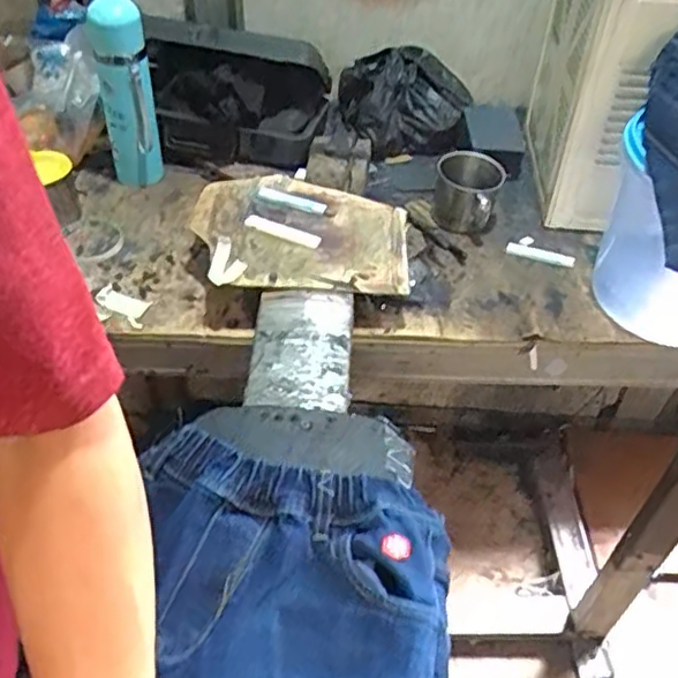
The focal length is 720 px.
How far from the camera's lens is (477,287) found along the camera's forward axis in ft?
2.754

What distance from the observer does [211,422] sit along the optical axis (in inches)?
24.44

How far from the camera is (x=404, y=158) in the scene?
99.6 cm

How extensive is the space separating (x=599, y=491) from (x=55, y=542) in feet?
4.854

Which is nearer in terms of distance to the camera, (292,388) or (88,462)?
(88,462)

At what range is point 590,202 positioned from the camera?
2.840 feet

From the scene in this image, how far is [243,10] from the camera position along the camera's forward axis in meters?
1.108

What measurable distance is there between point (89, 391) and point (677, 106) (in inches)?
22.08

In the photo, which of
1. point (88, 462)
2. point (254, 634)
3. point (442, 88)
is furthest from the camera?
point (442, 88)

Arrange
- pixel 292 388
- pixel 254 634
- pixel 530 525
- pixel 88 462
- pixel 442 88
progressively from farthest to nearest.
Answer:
pixel 530 525 > pixel 442 88 > pixel 292 388 > pixel 254 634 > pixel 88 462

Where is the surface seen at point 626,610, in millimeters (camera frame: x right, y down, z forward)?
(545, 514, 1371)

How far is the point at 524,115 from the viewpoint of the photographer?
101.0cm

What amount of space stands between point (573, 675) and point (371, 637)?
1.019 meters

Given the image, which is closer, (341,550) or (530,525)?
(341,550)

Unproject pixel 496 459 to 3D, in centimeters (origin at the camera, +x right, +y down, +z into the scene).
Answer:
(34.3, 26.3, 157.8)

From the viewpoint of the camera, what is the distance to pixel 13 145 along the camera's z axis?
295 mm

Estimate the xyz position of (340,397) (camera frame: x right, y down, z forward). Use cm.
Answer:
(0.2, 5.3, 66.0)

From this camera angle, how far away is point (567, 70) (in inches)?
33.24

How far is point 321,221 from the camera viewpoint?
0.806 m

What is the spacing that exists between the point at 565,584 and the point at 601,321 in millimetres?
790

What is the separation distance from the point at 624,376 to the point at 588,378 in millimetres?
39

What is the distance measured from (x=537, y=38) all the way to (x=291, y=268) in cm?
49.1

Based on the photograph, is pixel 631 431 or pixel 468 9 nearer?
pixel 468 9
